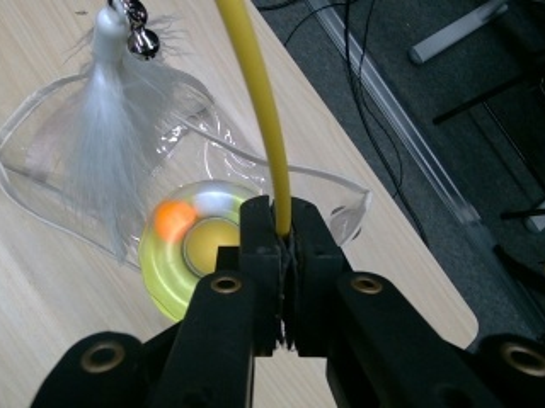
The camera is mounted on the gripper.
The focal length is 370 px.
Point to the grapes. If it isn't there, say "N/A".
N/A
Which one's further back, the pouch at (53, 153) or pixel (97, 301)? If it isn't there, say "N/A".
pixel (97, 301)
